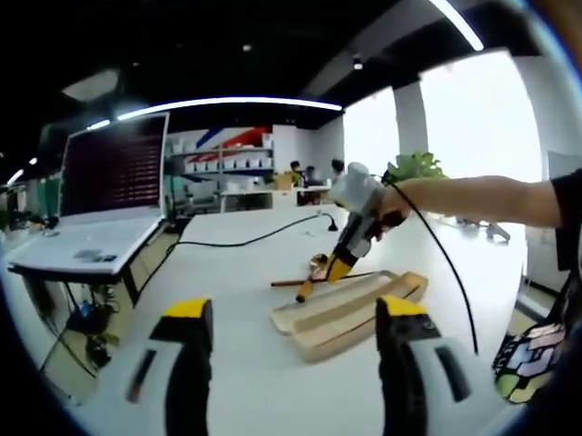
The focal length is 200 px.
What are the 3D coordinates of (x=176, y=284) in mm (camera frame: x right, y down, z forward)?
(-217, 125, 305)

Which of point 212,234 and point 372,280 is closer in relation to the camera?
point 372,280

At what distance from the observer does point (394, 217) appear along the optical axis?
290 mm

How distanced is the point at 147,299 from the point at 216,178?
4.894m

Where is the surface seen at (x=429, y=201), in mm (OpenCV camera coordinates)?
(213, -24, 242)

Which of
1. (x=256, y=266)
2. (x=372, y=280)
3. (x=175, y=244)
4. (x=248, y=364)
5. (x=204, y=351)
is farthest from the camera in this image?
(x=175, y=244)

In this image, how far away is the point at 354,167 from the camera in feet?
0.897

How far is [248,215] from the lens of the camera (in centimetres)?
99.1

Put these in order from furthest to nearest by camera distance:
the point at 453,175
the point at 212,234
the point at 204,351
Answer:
the point at 453,175, the point at 212,234, the point at 204,351

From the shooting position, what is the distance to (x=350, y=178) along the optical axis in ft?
0.922

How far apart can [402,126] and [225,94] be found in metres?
3.623

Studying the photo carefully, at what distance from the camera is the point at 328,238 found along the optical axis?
574 millimetres

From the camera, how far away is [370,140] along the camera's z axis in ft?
11.315

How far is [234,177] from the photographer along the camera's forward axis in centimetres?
482.0

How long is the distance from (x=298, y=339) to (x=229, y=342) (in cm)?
8.2

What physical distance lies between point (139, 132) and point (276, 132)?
5.247 m

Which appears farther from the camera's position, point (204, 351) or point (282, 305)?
point (282, 305)

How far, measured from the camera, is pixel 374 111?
315.9cm

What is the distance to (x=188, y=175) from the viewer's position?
448.7cm

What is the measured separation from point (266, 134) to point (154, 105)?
3123 mm

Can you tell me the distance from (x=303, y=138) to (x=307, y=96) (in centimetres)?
178.5

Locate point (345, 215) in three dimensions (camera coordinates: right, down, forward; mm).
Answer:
(267, -11, 913)

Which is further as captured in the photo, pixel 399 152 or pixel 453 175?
pixel 399 152
